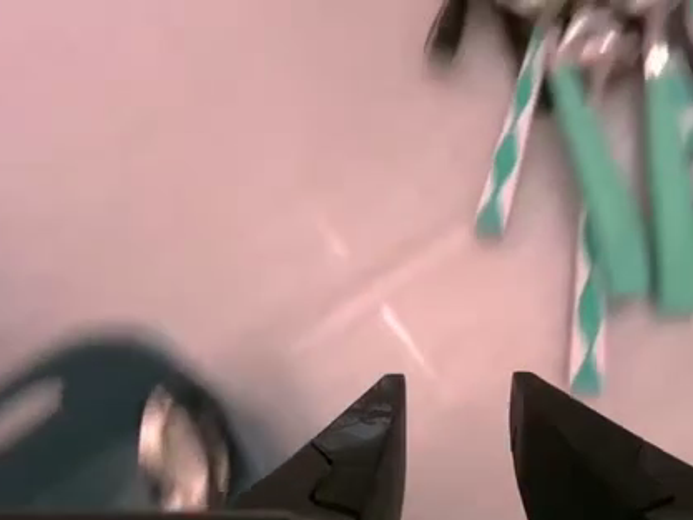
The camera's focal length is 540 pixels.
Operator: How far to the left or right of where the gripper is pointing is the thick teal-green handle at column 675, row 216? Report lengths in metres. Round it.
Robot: 0.11 metres to the right.
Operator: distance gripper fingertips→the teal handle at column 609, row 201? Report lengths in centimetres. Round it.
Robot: 15 centimetres.
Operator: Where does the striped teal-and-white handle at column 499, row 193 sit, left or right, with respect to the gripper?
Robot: Right.
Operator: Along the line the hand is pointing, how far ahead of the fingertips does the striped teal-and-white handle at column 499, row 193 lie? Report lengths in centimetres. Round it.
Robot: 15 centimetres.
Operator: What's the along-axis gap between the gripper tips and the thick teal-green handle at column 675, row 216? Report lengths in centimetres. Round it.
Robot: 13 centimetres.
